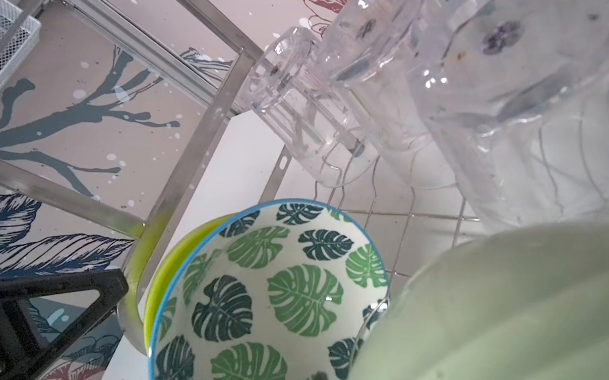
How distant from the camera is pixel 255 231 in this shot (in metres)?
0.204

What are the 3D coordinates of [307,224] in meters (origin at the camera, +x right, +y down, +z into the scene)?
(0.003, 0.020, 0.211)

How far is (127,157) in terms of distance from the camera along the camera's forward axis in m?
0.717

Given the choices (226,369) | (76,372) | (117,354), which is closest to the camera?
(226,369)

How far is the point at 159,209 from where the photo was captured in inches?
10.34

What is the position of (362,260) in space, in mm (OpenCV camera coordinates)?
(40, 44, 219)

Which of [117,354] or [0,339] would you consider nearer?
[0,339]

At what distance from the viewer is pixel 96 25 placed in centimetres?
67.8

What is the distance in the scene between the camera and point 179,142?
768 millimetres

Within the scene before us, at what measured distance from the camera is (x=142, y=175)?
73.2 centimetres

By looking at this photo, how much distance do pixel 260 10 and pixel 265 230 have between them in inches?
16.14

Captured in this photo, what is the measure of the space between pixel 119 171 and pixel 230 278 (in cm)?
59.3

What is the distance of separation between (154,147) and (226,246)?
61.0 cm

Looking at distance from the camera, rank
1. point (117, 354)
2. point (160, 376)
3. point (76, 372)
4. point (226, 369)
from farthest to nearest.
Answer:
1. point (76, 372)
2. point (117, 354)
3. point (226, 369)
4. point (160, 376)

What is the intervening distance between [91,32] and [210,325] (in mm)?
679

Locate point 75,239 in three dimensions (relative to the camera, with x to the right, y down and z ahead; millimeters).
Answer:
(-410, 85, 671)

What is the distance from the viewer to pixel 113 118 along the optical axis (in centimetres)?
70.4

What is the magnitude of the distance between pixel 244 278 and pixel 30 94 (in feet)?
2.066

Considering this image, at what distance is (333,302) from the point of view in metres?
0.223

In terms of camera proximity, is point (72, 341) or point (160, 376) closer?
point (160, 376)

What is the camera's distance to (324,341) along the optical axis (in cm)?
21.8

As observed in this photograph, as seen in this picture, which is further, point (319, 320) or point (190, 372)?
point (319, 320)

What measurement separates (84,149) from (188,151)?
0.512 m
